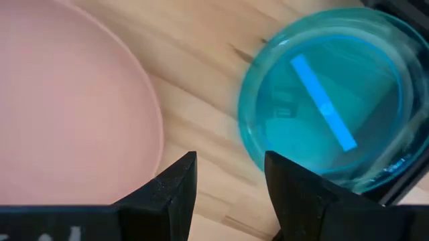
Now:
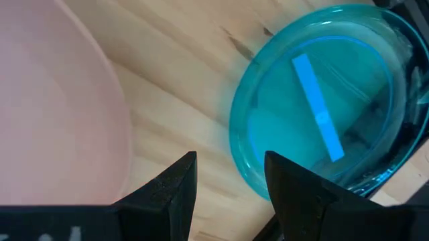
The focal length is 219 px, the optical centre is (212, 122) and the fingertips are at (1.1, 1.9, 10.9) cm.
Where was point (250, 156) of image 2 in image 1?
[262, 146]
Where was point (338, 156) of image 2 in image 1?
[350, 146]
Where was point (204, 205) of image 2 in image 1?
[228, 191]
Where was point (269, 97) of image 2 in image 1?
[273, 94]
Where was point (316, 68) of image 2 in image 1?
[315, 68]
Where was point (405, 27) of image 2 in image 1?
[400, 24]
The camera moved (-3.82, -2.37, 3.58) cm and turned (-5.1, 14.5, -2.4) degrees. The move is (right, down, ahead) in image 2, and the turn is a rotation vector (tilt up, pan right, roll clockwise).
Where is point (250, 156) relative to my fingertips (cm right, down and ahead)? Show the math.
Match in image 1: (262, 146)
Lens distortion: small
With the camera's turn undone = (262, 146) rotated by (5.1, -14.5, 2.4) degrees = (205, 127)
Parallax in x = 205 - 250 = -45 px
Pixels from centre = 205 - 212 = -7 px
Depth = (focal length * move right - pixels from centre * move ahead) / parallax = (219 * (-3.82) - (-7) * 3.58) / (-45) = (-836.58 - (-25.06)) / (-45) = -811.52 / (-45) = 18.0 cm
Right of the camera = (x - centre x) * depth / focal length = (250 - 212) * 18.0 / 219 = 3.1 cm
Down from the camera = (y - centre y) * depth / focal length = (156 - 122) * 18.0 / 219 = 2.8 cm
From the fingertips = (right, down, depth) - fingertips = (3.1, 2.8, 18.0) - (1.1, 1.9, 10.9) = (2.0, 0.9, 7.1) cm
Between the fingers? no
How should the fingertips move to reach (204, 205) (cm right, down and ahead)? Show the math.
Match in image 1: (228, 191)
Lens distortion: small
With the camera's turn undone = (228, 191) rotated by (5.1, -14.5, 2.4) degrees = (170, 170)
Parallax in y = 170 - 205 = -35 px
Pixels from centre = 170 - 122 = 48 px
Depth = (focal length * move down - pixels from centre * move ahead) / parallax = (219 * (-2.37) - 48 * 3.58) / (-35) = (-519.03 - 171.84) / (-35) = -690.87 / (-35) = 19.7 cm
Right of the camera = (x - centre x) * depth / focal length = (204 - 212) * 19.7 / 219 = -0.7 cm
Down from the camera = (y - centre y) * depth / focal length = (205 - 122) * 19.7 / 219 = 7.5 cm
From the fingertips = (right, down, depth) - fingertips = (-0.7, 7.5, 19.7) - (1.1, 1.9, 10.9) = (-1.8, 5.6, 8.8) cm
Between the fingers? no
